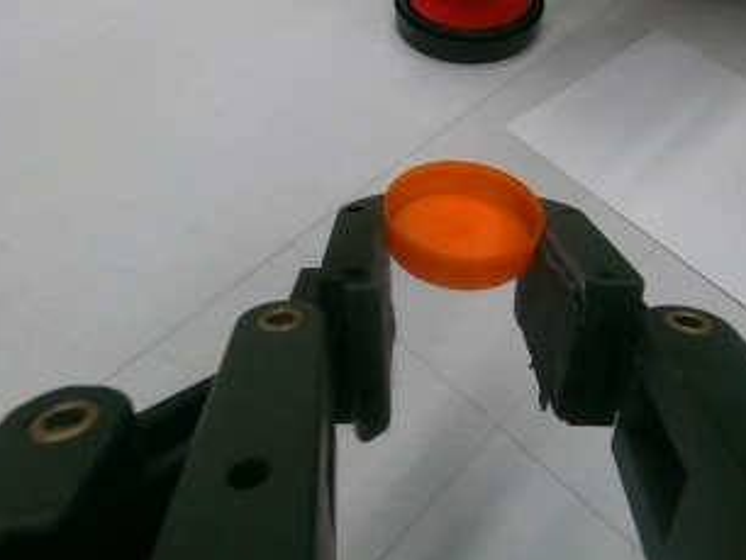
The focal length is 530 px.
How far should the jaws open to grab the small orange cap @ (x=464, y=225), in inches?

1.2

